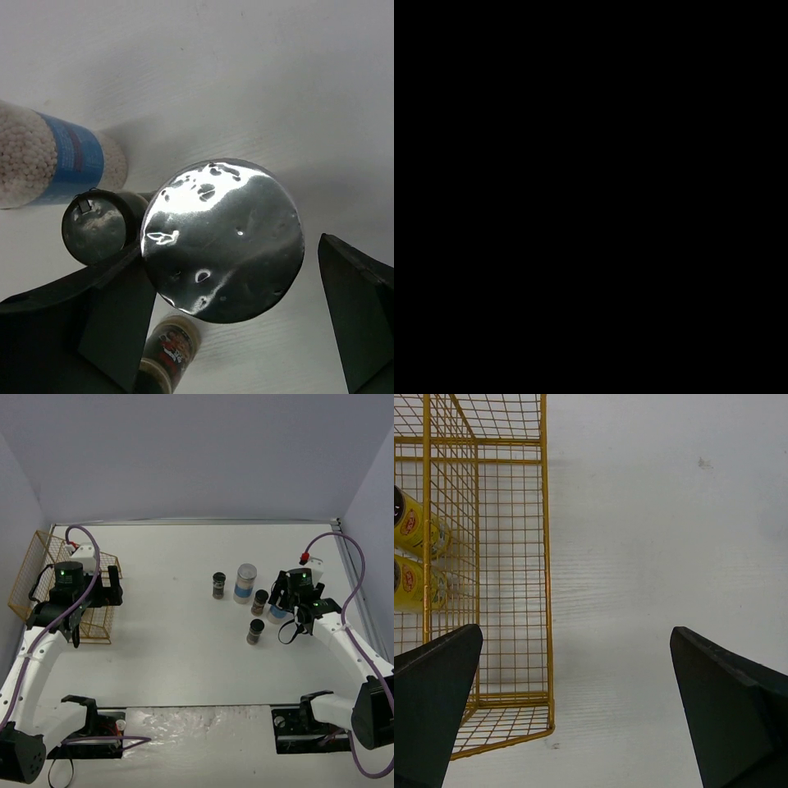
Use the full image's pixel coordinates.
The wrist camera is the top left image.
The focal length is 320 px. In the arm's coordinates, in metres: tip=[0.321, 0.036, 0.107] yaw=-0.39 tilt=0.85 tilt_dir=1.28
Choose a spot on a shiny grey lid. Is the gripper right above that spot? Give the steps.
Shiny grey lid: at (222, 238)
Spot straight below the gripper: (239, 241)
Offset right in the picture ~ -0.001 m
Offset up in the picture ~ 0.007 m
Picture right, in the arm's axes = (cos(yaw), sin(yaw)) = (cos(-0.39), sin(-0.39)) = (0.925, -0.380)
Picture up, in the arm's axes = (-sin(yaw), cos(yaw)) = (0.380, 0.925)
Move = offset right * picture right + offset up * picture up = -0.001 * (0.925, -0.380) + 0.007 * (0.380, 0.925) = (0.002, 0.007) m
Target = tip + move = (0.321, 0.036) + (0.002, 0.007) = (0.323, 0.043) m
Distance to move = sqrt(0.002**2 + 0.007**2) = 0.007 m
Lined up (within 0.02 m)? 0.007 < 0.02, so yes
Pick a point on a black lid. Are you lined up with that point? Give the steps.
Black lid: at (98, 226)
Spot straight below the gripper: (239, 241)
Offset right in the picture ~ -0.072 m
Offset up in the picture ~ 0.006 m
Picture right, in the arm's axes = (cos(yaw), sin(yaw)) = (cos(-0.39), sin(-0.39)) = (0.925, -0.380)
Picture up, in the arm's axes = (-sin(yaw), cos(yaw)) = (0.380, 0.925)
Move = offset right * picture right + offset up * picture up = -0.072 * (0.925, -0.380) + 0.006 * (0.380, 0.925) = (-0.064, 0.033) m
Target = tip + move = (0.321, 0.036) + (-0.064, 0.033) = (0.257, 0.069) m
Distance to move = sqrt((-0.064)**2 + 0.033**2) = 0.072 m
Lined up (within 0.02 m)? 0.072 >= 0.02, so no
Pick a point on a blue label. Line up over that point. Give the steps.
Blue label: at (74, 159)
Spot straight below the gripper: (239, 241)
Offset right in the picture ~ -0.109 m
Offset up in the picture ~ 0.044 m
Picture right, in the arm's axes = (cos(yaw), sin(yaw)) = (cos(-0.39), sin(-0.39)) = (0.925, -0.380)
Picture up, in the arm's axes = (-sin(yaw), cos(yaw)) = (0.380, 0.925)
Move = offset right * picture right + offset up * picture up = -0.109 * (0.925, -0.380) + 0.044 * (0.380, 0.925) = (-0.084, 0.082) m
Target = tip + move = (0.321, 0.036) + (-0.084, 0.082) = (0.237, 0.118) m
Distance to move = sqrt((-0.084)**2 + 0.082**2) = 0.117 m
Lined up before the move (within 0.02 m)? 0.117 >= 0.02, so no
